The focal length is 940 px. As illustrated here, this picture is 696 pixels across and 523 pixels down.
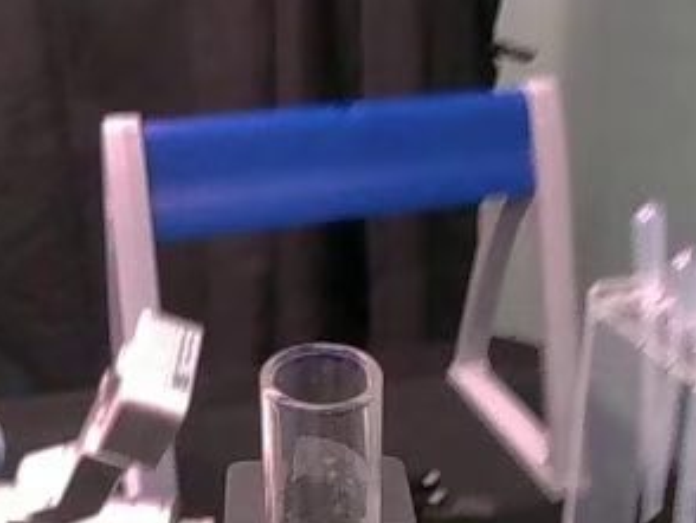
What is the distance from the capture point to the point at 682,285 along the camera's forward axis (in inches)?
19.83

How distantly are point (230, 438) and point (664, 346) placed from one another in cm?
35.3

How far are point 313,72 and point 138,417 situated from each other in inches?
28.79

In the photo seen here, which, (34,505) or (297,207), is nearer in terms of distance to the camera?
(34,505)

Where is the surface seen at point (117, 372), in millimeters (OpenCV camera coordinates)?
(-87, 42, 351)

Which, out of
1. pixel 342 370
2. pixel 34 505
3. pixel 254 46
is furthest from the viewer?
pixel 254 46

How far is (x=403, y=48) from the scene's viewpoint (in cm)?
88.6

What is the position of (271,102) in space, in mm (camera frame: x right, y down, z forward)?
(-94, -193, 1119)

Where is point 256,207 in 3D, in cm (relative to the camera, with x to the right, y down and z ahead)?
(-5.8, -3.5, 58.5)

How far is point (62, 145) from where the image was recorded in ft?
4.131

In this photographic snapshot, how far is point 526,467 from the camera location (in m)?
0.717

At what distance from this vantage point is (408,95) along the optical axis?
0.901 m

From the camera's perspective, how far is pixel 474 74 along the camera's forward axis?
94.9cm

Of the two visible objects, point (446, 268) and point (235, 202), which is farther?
point (446, 268)

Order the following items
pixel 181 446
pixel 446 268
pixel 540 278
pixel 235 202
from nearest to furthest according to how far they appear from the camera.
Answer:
pixel 235 202
pixel 540 278
pixel 181 446
pixel 446 268

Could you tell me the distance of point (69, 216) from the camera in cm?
129.8

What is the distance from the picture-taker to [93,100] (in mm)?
1240

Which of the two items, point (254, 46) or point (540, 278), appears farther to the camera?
point (254, 46)

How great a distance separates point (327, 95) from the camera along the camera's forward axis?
102.9 cm

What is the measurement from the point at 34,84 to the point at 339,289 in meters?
0.510

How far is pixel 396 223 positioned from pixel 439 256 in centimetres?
5.6

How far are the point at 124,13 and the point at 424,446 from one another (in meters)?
0.745

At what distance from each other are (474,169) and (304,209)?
120mm
